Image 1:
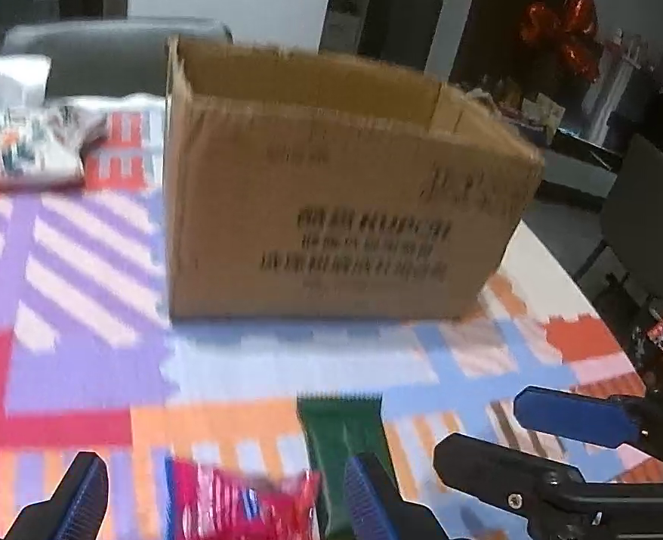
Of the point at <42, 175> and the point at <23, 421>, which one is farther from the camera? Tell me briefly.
Looks like the point at <42, 175>.
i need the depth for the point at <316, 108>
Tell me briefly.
369 mm from the camera.
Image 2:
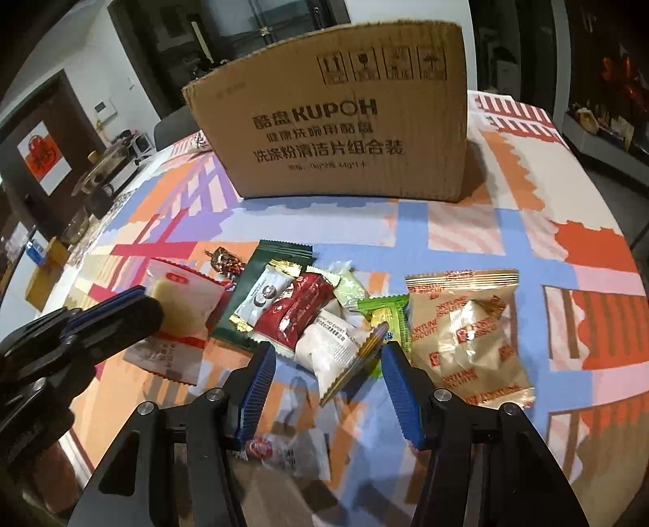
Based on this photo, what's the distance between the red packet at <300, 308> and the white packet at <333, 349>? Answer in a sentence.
The distance is about 39 mm.
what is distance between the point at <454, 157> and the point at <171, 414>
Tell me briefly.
Roughly 220 mm.
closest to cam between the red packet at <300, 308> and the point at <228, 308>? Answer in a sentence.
The red packet at <300, 308> is closest.
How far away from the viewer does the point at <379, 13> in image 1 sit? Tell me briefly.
3160 mm or so.
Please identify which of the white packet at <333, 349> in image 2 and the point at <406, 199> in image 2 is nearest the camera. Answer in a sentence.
Pretty sure it's the white packet at <333, 349> in image 2.
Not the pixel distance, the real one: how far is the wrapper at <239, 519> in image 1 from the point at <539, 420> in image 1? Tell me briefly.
Close to 142 mm.
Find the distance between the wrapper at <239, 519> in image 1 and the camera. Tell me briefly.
Maybe 181 mm.
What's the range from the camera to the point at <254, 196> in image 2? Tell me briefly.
Close to 263 mm.
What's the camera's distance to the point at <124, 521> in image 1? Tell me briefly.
About 183 mm.
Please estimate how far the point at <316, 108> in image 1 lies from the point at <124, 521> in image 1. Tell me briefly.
~327 mm
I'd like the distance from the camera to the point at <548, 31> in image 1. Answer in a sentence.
The point at <548, 31> in image 1 sits about 2257 mm away.
